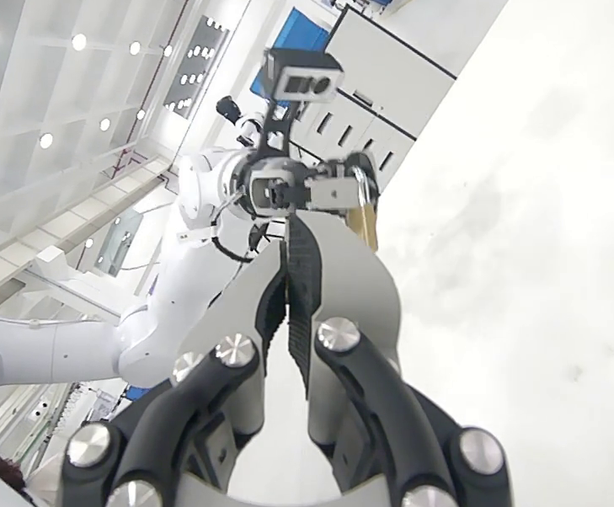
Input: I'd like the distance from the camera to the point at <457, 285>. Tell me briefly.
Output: 33.2 centimeters or so.
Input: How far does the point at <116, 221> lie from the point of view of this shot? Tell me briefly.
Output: Depth: 559.1 centimeters.
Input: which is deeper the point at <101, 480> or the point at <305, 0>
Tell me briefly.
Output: Looks like the point at <305, 0>.
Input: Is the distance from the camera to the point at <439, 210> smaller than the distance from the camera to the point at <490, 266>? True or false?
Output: False.
